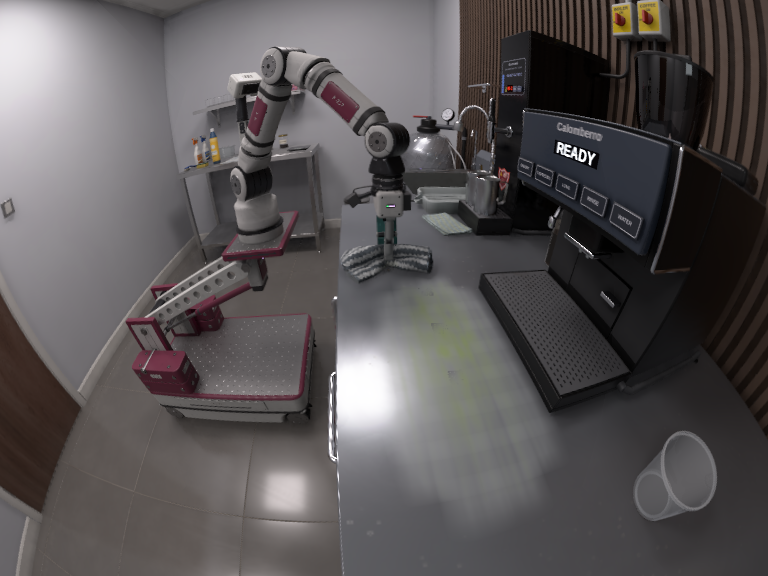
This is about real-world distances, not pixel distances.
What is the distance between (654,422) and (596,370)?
0.148 metres

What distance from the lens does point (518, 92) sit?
61.0 centimetres

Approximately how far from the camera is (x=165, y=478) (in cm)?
86.0

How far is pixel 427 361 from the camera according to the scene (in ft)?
1.401

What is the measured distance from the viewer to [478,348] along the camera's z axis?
445 millimetres

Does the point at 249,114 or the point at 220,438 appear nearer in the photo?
the point at 220,438

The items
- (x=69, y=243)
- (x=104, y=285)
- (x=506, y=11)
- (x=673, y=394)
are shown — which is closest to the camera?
(x=673, y=394)

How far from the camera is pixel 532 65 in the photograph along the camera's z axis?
52.9 centimetres

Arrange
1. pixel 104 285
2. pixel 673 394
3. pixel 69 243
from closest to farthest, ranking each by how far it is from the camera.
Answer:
pixel 673 394 < pixel 69 243 < pixel 104 285

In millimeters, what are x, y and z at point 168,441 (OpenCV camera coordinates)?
(-1051, 748, 1019)

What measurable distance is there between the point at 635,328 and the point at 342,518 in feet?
1.546

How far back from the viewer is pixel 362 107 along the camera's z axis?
482 mm

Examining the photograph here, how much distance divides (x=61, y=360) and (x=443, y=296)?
2.104 m

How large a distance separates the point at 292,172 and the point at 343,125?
2.202 ft

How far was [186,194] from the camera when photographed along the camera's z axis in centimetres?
203.1

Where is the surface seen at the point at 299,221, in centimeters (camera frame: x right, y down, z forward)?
(-79.9, -62.9, 264.7)

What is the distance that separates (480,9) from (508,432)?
1.998 meters

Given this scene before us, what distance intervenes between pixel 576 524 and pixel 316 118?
294.1 cm

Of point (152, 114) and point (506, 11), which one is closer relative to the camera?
point (506, 11)

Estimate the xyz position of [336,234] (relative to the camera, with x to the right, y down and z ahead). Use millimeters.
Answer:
(-471, -531, 2851)

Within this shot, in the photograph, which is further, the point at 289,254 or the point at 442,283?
the point at 289,254

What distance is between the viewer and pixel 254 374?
3.722 ft

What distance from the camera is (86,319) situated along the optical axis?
1.205m
